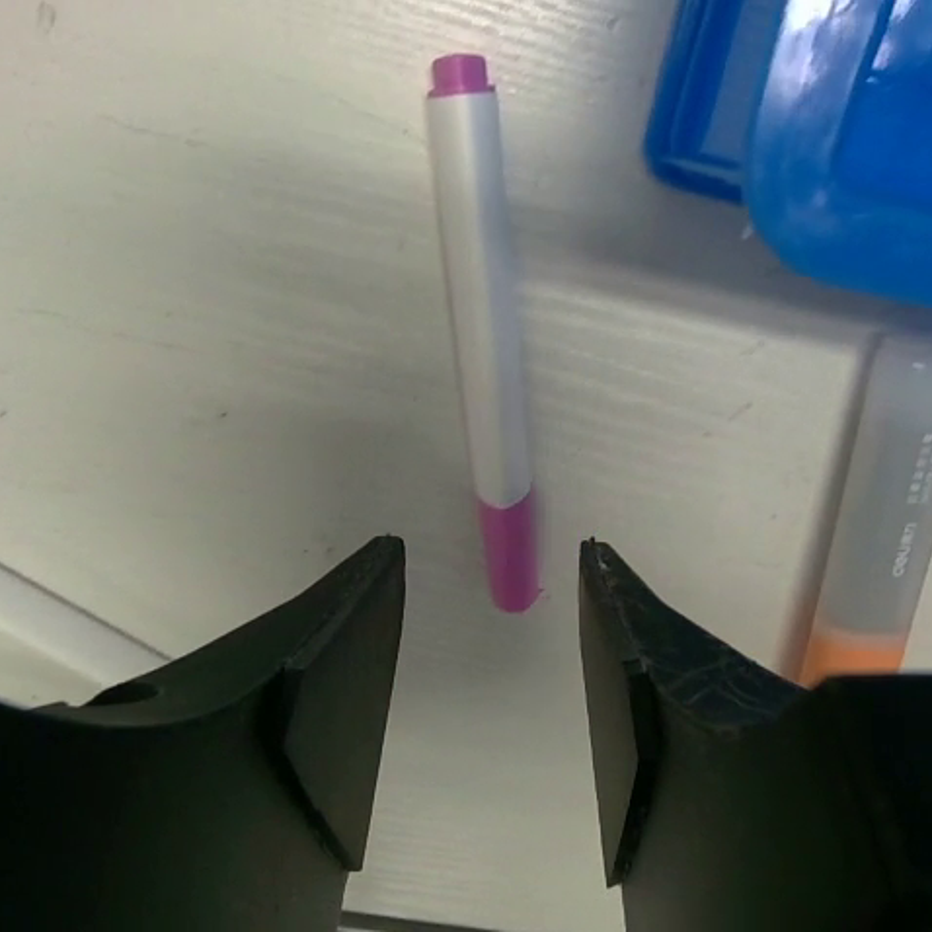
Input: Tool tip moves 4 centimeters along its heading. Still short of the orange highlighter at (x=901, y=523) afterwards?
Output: nope
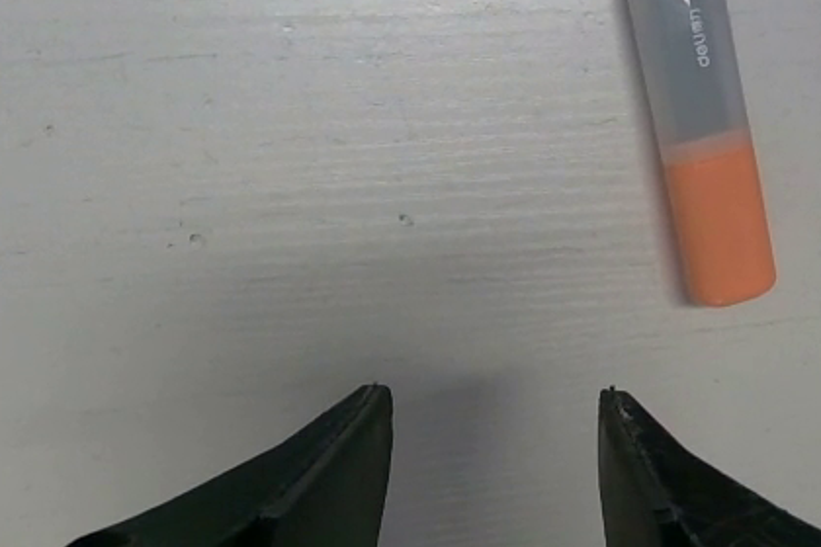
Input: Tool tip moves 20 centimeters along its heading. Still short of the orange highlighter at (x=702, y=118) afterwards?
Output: nope
